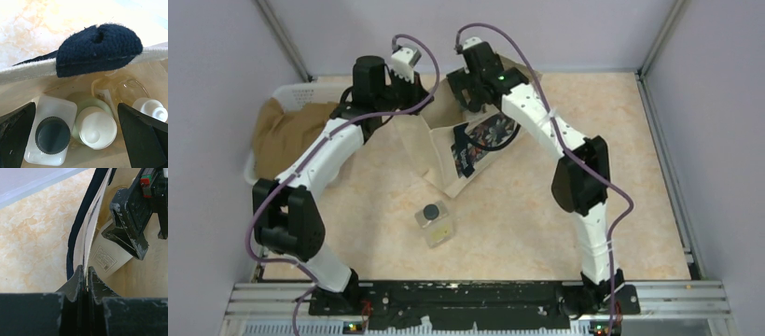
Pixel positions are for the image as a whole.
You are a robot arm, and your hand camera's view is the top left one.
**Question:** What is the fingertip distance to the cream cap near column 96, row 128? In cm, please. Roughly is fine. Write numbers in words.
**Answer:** four centimetres

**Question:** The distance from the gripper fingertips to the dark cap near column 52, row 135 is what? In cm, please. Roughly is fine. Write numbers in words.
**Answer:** four centimetres

